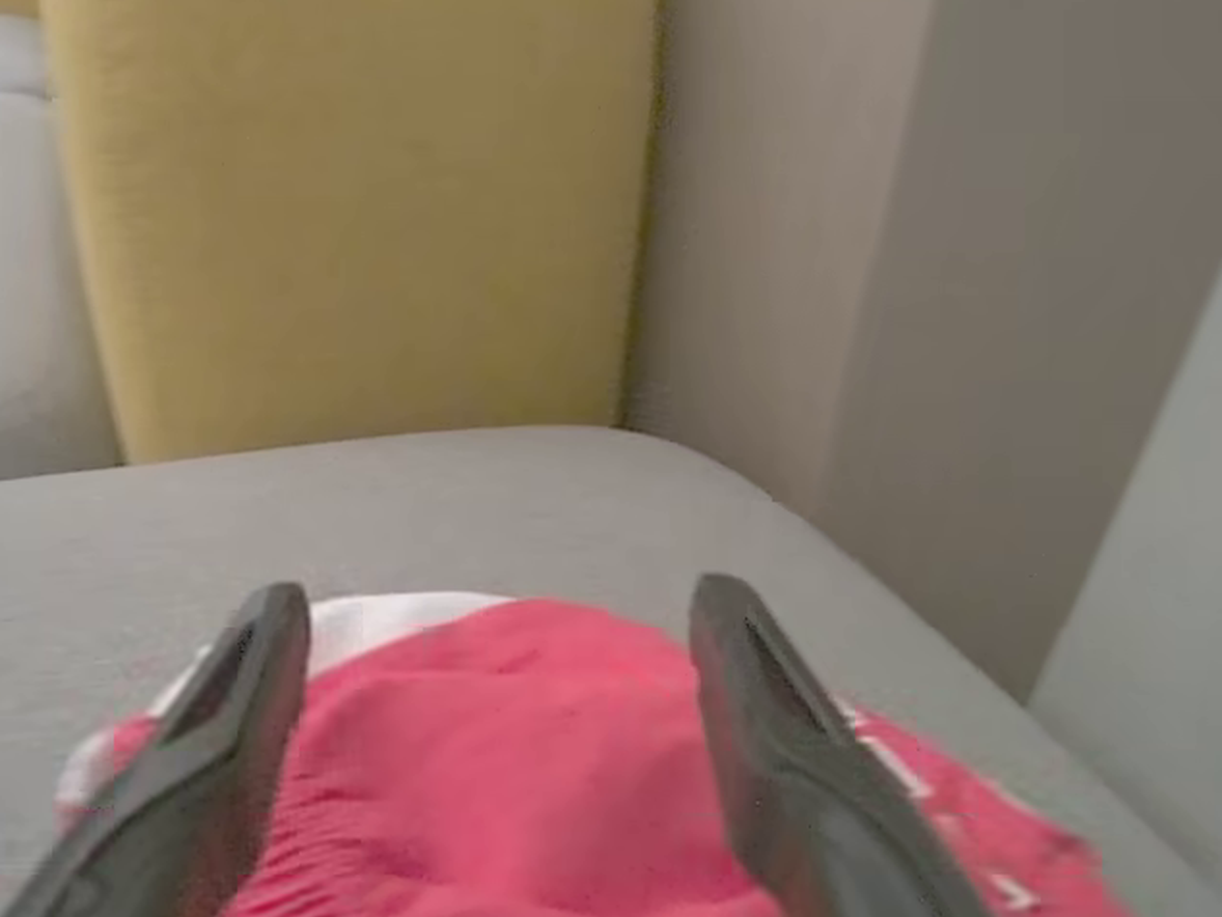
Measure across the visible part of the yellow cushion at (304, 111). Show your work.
True span ≈ 29.5 cm
Endpoints: (64, 111), (649, 111)
Span in the image = 649 - 64 = 585 px
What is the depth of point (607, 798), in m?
0.149
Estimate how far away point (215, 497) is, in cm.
39.1
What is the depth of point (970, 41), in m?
0.382
